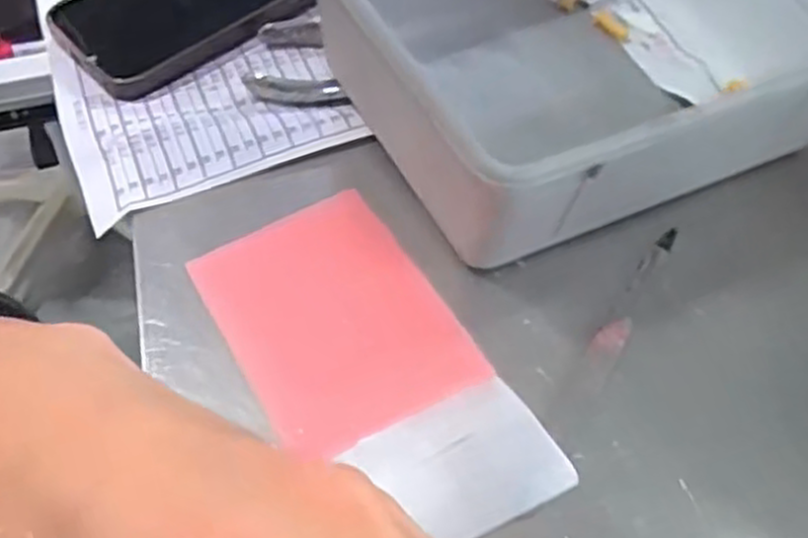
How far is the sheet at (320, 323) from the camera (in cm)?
28.4
